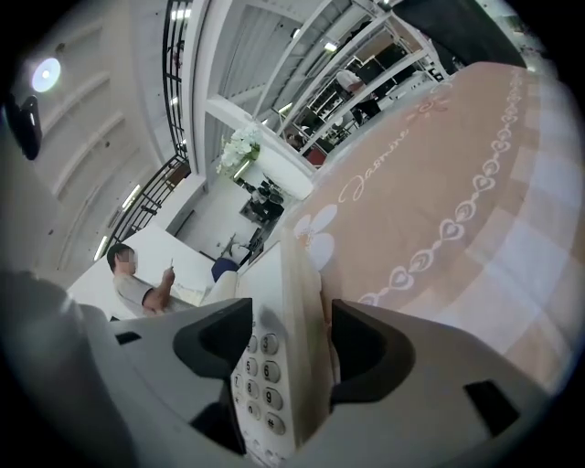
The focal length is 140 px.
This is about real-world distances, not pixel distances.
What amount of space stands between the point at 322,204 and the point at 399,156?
15.6 centimetres

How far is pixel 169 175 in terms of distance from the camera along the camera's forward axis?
302.5 centimetres

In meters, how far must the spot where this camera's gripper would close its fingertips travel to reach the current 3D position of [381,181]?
0.18

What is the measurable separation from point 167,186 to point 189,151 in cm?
156.5

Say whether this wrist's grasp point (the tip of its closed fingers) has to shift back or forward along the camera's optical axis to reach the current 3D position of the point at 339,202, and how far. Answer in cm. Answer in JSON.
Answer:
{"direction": "forward", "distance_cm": 10.7}

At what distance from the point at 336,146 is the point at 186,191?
369.9cm

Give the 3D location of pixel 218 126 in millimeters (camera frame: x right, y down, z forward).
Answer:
(-1634, -2380, 2475)

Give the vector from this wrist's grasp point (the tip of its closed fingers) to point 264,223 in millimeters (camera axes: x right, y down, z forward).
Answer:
(-963, -346, 4896)

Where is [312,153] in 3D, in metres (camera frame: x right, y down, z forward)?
(0.339, -1.260, 2.033)

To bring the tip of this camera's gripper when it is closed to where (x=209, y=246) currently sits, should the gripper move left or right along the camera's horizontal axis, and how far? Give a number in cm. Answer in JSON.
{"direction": "left", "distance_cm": 265.1}

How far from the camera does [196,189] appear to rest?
3.24 meters

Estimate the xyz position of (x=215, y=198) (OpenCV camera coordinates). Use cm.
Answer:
(-262.9, -113.5, 438.2)

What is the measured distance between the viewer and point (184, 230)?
3729mm

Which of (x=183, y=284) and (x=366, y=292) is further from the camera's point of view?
(x=183, y=284)

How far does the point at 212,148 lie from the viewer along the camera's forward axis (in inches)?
101.55

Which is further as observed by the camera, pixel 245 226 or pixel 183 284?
pixel 245 226

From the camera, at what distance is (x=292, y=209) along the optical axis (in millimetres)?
420

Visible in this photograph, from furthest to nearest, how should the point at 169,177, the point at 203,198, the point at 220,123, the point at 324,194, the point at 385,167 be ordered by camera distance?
1. the point at 203,198
2. the point at 169,177
3. the point at 220,123
4. the point at 324,194
5. the point at 385,167

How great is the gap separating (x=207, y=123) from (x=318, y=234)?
111.40 inches

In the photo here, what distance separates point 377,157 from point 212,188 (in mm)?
5258

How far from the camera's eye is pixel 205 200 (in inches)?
165.63

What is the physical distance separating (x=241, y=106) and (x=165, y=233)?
300.7cm

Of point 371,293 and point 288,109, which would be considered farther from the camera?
point 288,109

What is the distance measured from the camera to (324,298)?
0.420 ft

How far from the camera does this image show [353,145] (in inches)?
12.35

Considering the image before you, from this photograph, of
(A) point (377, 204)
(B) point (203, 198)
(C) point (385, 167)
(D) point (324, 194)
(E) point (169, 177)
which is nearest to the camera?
(A) point (377, 204)

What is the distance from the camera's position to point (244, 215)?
4.81m
